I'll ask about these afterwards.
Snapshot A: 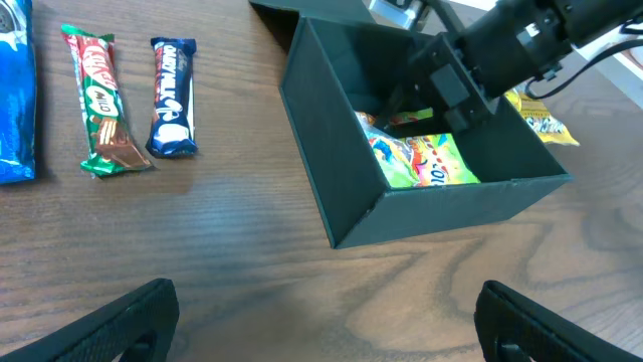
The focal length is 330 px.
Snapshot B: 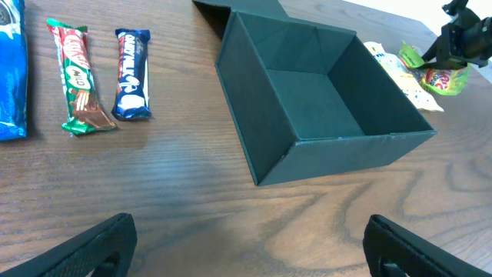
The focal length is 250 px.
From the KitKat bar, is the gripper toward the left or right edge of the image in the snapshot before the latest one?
right
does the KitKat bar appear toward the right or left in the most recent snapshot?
left
